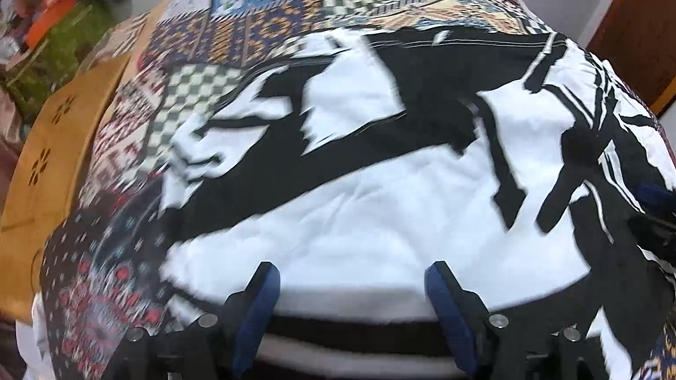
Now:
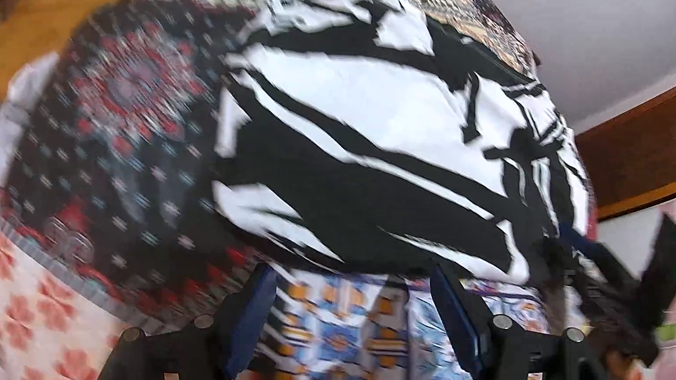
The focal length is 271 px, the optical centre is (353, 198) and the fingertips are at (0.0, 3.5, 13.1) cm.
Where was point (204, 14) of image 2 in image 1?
[122, 215]
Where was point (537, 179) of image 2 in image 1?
[610, 177]
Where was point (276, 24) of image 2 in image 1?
[190, 181]
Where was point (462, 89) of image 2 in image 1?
[473, 139]
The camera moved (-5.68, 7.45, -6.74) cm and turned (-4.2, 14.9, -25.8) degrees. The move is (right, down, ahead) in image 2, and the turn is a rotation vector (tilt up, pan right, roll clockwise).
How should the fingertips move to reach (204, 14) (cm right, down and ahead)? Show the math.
Same point in image 1: (122, 215)
Lens distortion: too large to triangulate
Depth ≈ 15.6 cm
Right of the camera ≈ -12.0 cm
Down from the camera ≈ -14.9 cm
Offset = (right, down, depth) - fingertips = (-12.0, -14.9, 15.6) - (0.0, 3.5, 13.1) = (-12.0, -18.4, 2.5) cm
Between the fingers? no
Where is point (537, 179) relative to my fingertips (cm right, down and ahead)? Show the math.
Same point in image 1: (610, 177)
Lens distortion: too large to triangulate
Depth ≈ 24.7 cm
Right of the camera ≈ 20.2 cm
Down from the camera ≈ -2.1 cm
Offset = (right, down, depth) - fingertips = (20.2, -2.1, 24.7) - (0.0, 3.5, 13.1) = (20.2, -5.6, 11.6) cm
Between the fingers? no
